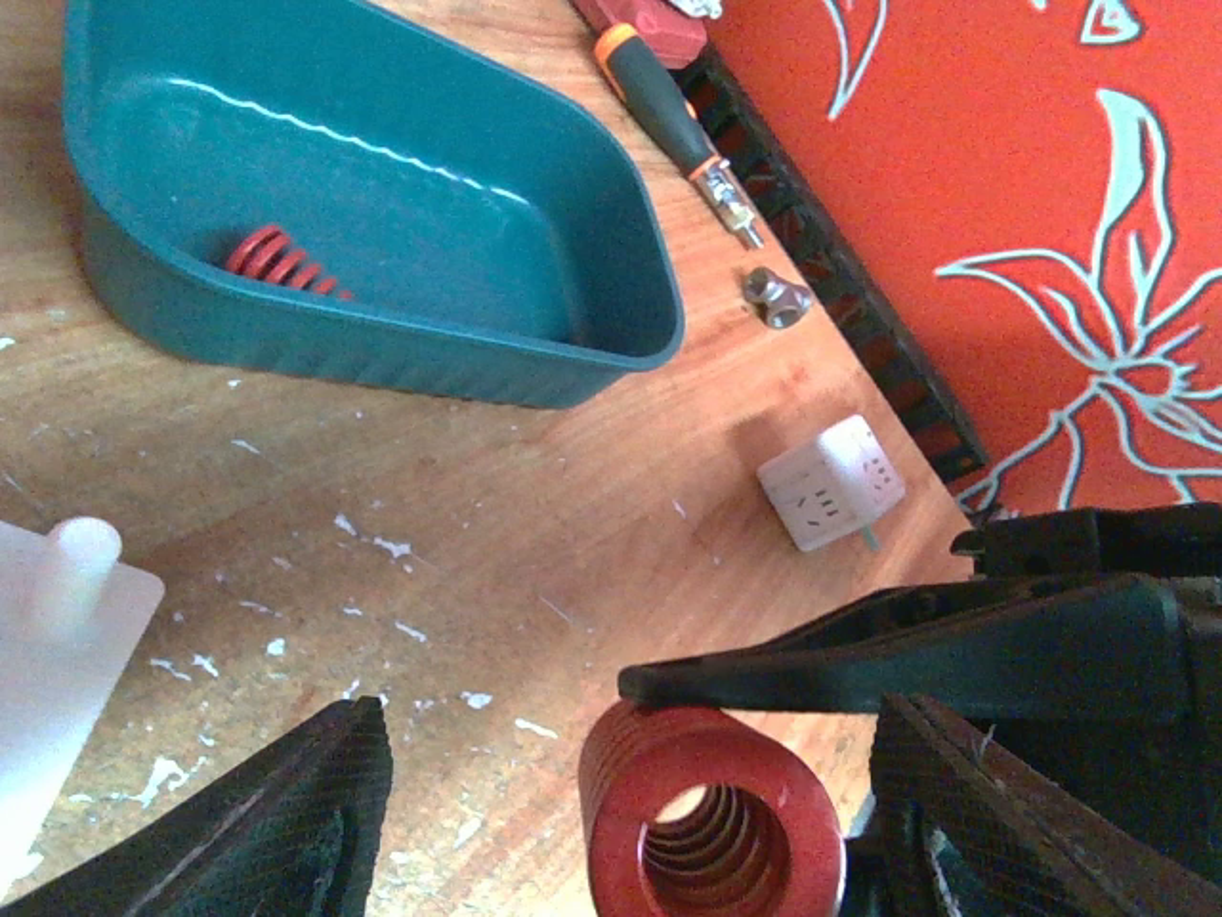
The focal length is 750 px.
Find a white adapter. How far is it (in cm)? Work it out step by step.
Pixel: (831, 484)
Endpoints: (780, 515), (886, 455)
Size in pixels = sqrt((886 - 780)^2 + (515 - 455)^2) = 122 px
True size ≈ 7.2 cm
Distance from the camera = focal length * true size / size in pixels = 750 * 7.2 / 122 = 44.3 cm
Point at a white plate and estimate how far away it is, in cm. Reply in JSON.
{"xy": [35, 717], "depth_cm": 18.7}
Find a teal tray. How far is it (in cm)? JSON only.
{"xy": [440, 354], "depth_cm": 27.9}
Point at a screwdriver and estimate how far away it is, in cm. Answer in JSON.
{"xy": [676, 106], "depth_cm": 53.7}
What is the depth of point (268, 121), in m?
0.330
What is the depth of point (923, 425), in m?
0.662
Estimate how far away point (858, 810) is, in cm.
38.2
